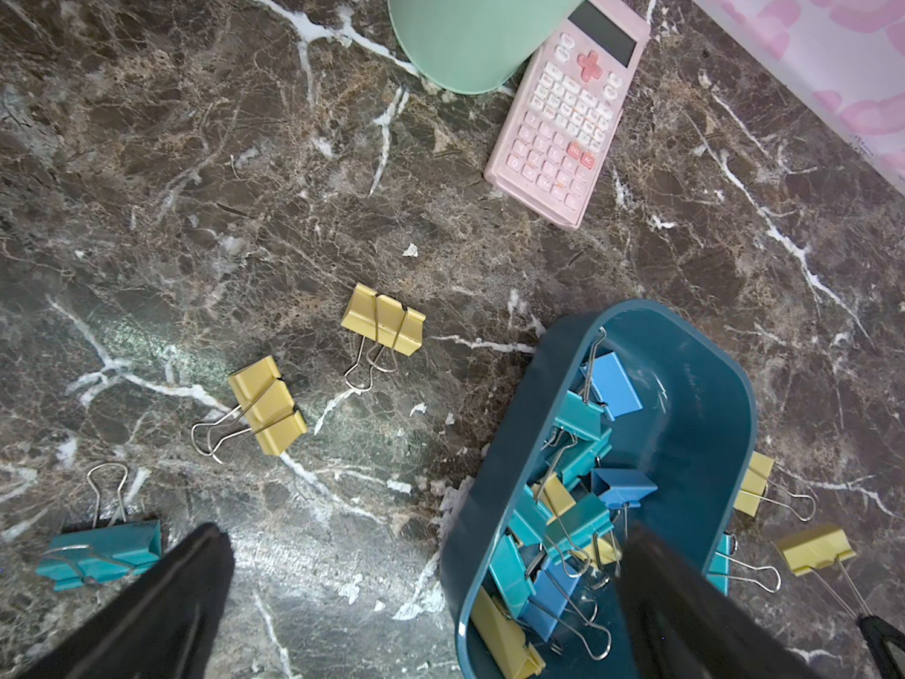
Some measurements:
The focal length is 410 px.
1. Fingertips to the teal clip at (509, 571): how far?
The fingertips are 22.7 centimetres from the teal clip at (509, 571).
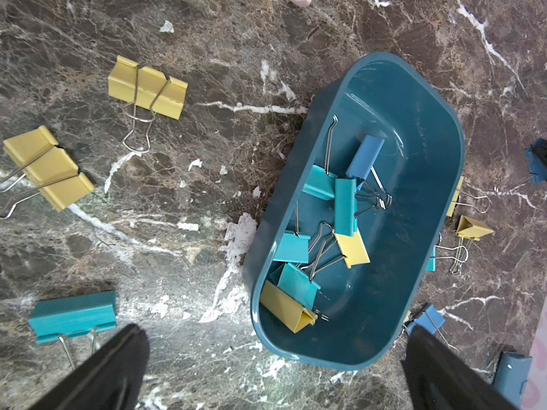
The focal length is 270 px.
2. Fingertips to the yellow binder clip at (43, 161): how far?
The fingertips are 18.5 centimetres from the yellow binder clip at (43, 161).
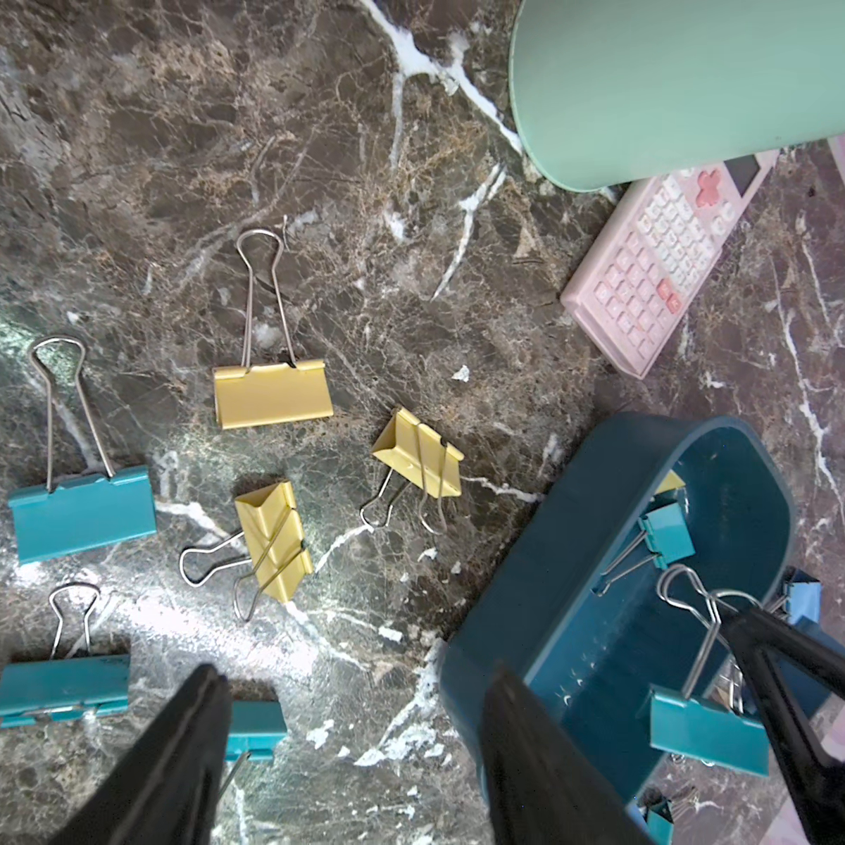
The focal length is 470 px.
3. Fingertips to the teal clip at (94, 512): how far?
The fingertips are 14.4 centimetres from the teal clip at (94, 512).
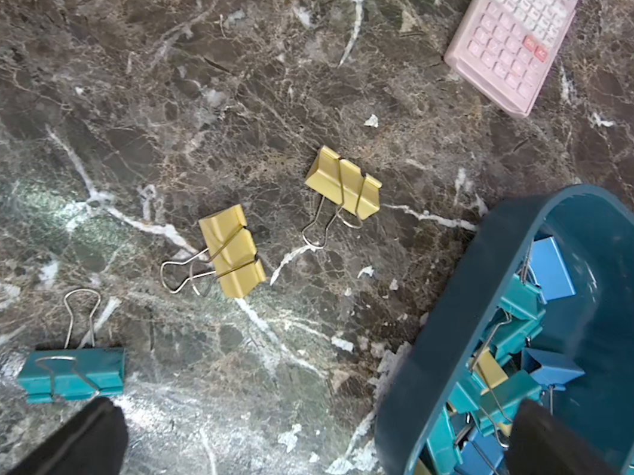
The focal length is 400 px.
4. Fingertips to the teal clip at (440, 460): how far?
The fingertips are 24.6 centimetres from the teal clip at (440, 460).
